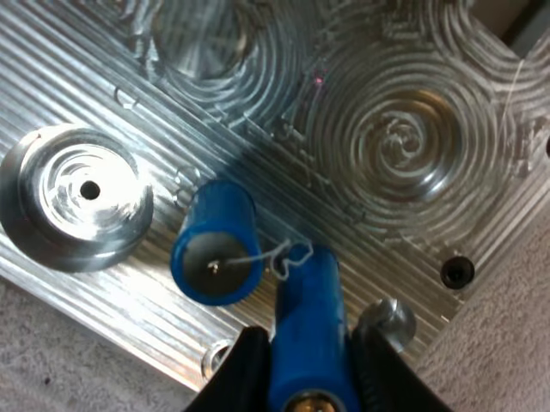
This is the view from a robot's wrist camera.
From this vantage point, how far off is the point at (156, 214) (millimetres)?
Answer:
152 mm
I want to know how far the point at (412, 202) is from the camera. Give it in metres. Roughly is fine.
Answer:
0.16 m
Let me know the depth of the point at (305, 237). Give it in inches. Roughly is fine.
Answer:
6 in
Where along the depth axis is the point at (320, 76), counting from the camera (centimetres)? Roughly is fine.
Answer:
14 cm
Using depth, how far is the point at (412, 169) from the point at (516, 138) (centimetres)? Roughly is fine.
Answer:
3 cm
